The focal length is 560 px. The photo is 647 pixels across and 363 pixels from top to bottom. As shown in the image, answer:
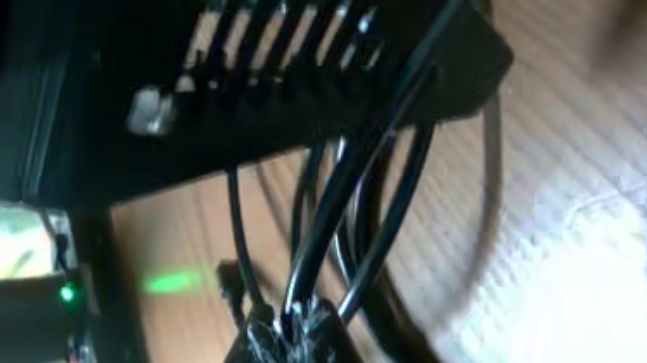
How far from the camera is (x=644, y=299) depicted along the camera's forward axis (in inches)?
4.37

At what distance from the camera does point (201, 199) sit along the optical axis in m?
0.285

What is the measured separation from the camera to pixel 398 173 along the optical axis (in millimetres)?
163

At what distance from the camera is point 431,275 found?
15.5 cm

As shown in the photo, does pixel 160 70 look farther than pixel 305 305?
No

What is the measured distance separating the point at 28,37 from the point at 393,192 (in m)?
0.119

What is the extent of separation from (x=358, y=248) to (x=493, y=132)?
0.183 feet

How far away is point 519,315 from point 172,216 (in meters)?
0.229

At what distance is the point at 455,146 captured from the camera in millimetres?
147

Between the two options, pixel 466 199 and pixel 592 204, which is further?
pixel 466 199

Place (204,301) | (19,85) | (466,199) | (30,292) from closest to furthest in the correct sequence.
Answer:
(19,85)
(466,199)
(204,301)
(30,292)

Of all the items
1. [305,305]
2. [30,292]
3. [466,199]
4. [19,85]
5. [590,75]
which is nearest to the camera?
[19,85]

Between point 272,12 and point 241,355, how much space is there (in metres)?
0.047

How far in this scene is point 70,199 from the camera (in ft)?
0.238

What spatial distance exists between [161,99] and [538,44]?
9.0 cm

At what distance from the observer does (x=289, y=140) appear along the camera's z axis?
0.297ft

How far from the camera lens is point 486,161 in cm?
13.9

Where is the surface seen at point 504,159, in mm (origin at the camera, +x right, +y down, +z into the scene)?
(42, -5, 135)

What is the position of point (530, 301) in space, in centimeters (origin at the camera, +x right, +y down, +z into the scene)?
(4.6, 2.7, 13.0)

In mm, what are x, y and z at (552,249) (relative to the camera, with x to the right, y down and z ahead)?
(49, 15, 126)

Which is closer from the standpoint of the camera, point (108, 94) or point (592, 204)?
point (108, 94)

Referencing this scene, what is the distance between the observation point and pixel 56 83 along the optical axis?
0.063 meters

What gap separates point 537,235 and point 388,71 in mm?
59
